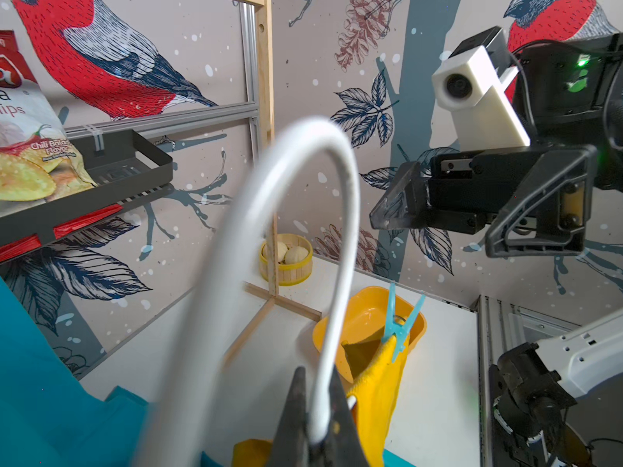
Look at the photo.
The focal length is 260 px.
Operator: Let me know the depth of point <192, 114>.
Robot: 601 mm
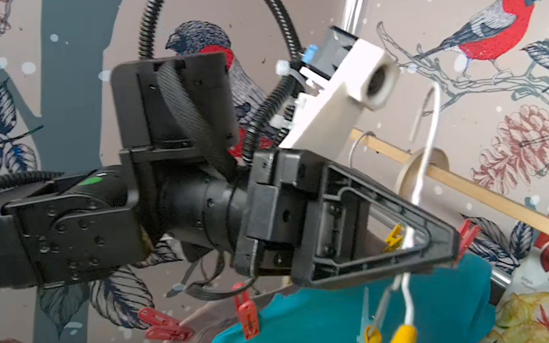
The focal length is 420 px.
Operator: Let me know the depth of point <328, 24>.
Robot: 910 mm
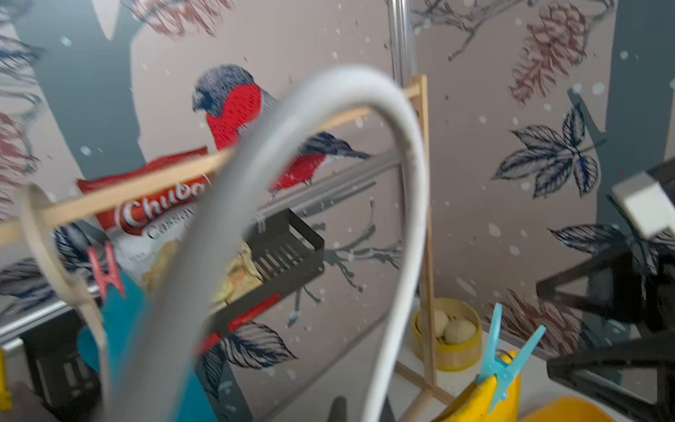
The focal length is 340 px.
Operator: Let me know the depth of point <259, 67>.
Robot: 634 mm
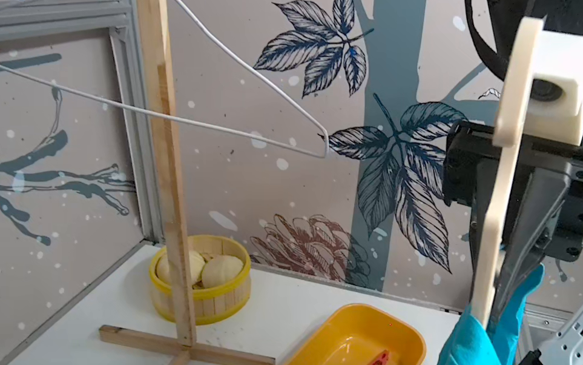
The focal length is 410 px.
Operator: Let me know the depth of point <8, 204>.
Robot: 729 mm
